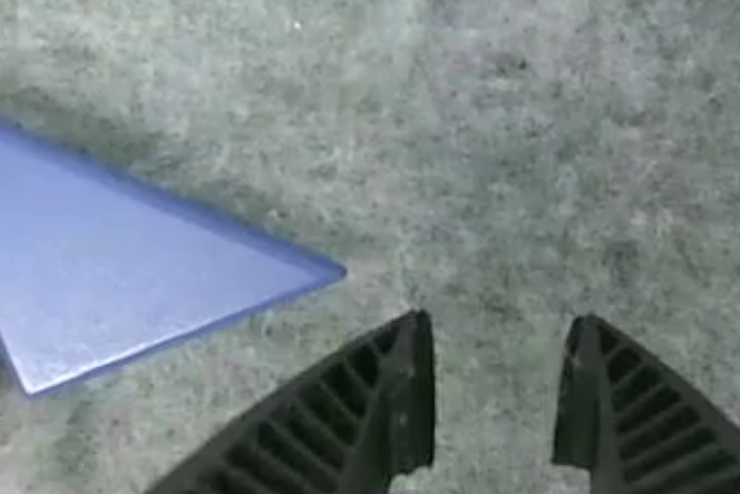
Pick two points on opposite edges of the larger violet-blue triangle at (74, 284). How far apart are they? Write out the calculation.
Real size ≈ 3.2 cm
Endpoints: (30, 391), (121, 174)
Apparent size = √((121 - 30)² + (391 - 174)²) = 235 px
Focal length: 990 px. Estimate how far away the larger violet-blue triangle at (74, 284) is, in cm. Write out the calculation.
Distance from the camera = focal length × real size / apparent size = 990 × 3.2 / 235 = 13.5 cm
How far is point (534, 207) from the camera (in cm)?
15.4
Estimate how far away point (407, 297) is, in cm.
15.2
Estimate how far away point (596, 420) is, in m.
0.117
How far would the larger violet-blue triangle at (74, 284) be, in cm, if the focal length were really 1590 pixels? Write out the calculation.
Distance from the camera = focal length × real size / apparent size = 1590 × 3.2 / 235 = 21.7 cm
